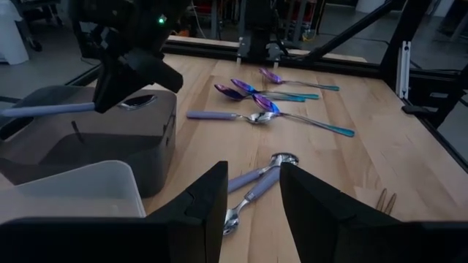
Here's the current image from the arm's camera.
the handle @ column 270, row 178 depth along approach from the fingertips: 19 centimeters
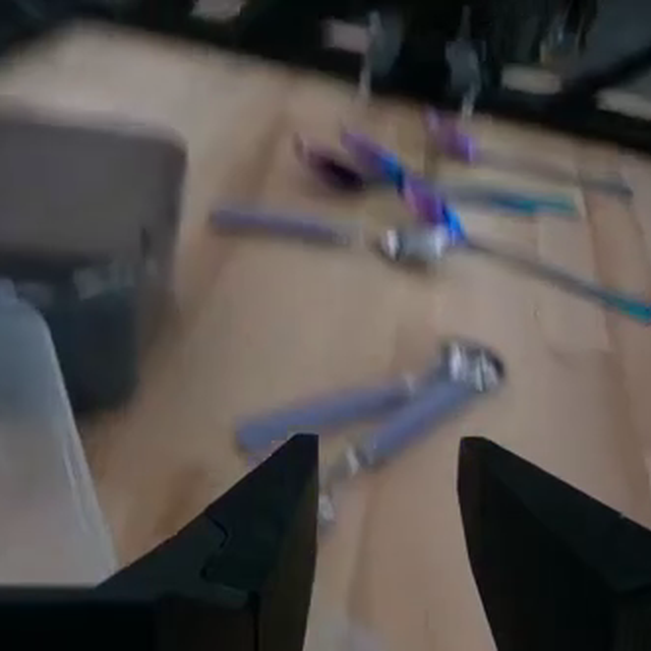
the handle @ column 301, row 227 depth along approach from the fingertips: 35 centimeters
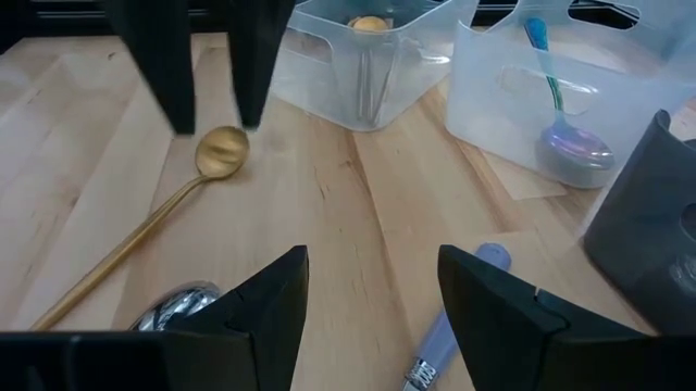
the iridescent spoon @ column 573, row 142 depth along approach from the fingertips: 13 centimeters
